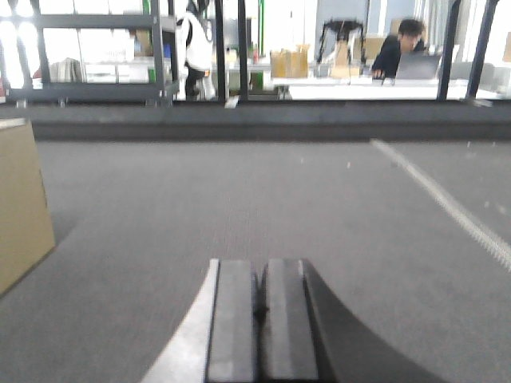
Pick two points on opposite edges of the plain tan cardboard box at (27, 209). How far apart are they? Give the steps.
True size: about 15.9 cm
Edge pixels: (27, 122), (27, 270)
Size in pixels = 270 - 122 = 148 px
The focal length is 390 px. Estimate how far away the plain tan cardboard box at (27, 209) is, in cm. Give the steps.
Depth = focal length * true size / size in pixels = 390 * 15.9 / 148 = 41.9 cm
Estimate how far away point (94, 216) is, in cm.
55.8
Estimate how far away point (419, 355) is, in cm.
31.0
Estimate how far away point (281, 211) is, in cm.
56.3
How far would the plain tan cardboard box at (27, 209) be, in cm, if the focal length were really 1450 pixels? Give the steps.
Depth = focal length * true size / size in pixels = 1450 * 15.9 / 148 = 155.8 cm
